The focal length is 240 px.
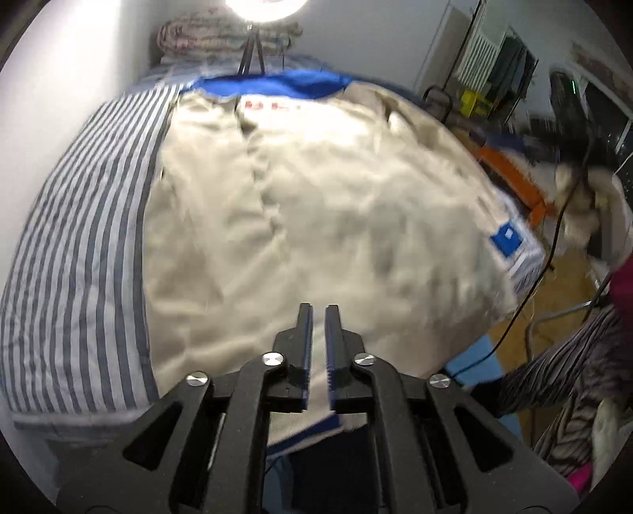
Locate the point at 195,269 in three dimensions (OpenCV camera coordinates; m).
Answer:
(-0.102, 0.015, 0.186)

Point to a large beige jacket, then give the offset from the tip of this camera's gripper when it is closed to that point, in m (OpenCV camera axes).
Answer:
[317, 206], offset (0.001, -0.085, 0.137)

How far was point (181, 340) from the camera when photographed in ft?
0.483

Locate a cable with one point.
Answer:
[554,245]

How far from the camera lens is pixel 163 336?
0.475 ft

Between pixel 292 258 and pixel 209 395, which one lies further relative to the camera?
pixel 292 258

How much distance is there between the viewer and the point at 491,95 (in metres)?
1.690

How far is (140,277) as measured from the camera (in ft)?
0.590

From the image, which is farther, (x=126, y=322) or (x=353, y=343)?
(x=126, y=322)

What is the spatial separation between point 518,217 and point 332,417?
528mm

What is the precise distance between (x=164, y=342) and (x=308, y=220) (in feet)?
0.589

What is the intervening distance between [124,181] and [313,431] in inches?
13.72

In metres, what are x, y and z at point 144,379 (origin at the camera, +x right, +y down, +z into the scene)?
(-0.131, 0.097, 0.131)

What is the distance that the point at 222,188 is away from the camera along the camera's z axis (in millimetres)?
254

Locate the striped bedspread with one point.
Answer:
(79, 237)

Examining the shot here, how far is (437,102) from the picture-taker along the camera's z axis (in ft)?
5.590

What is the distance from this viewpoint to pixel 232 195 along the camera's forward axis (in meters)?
0.252

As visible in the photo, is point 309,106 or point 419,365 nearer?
point 419,365

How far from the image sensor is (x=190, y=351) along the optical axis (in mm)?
144

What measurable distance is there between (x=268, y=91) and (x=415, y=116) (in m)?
0.349
